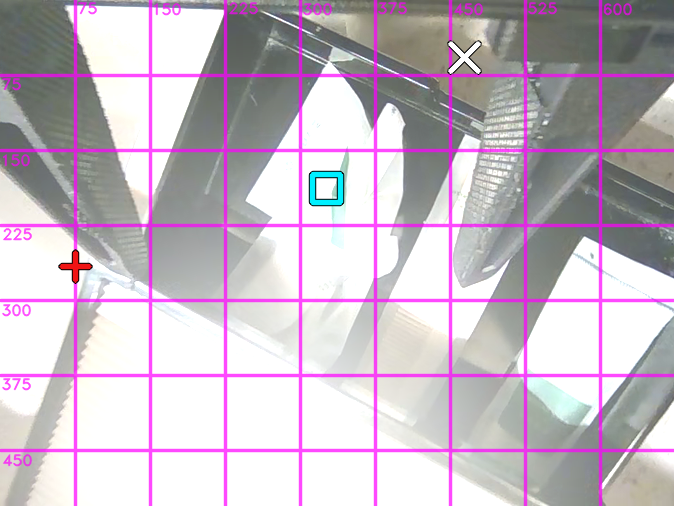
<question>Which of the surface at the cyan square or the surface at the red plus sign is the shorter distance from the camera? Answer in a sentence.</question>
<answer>The surface at the cyan square and the surface at the red plus sign differ in depth, and the closer of them is the surface at the cyan square.</answer>
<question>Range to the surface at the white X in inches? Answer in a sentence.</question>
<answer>From the lens, the surface at the white X is about 7.6 inches away.</answer>
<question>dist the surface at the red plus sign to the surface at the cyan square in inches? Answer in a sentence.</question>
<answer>distance from the surface at the red plus sign to the surface at the cyan square is roughly 9.6 inches</answer>
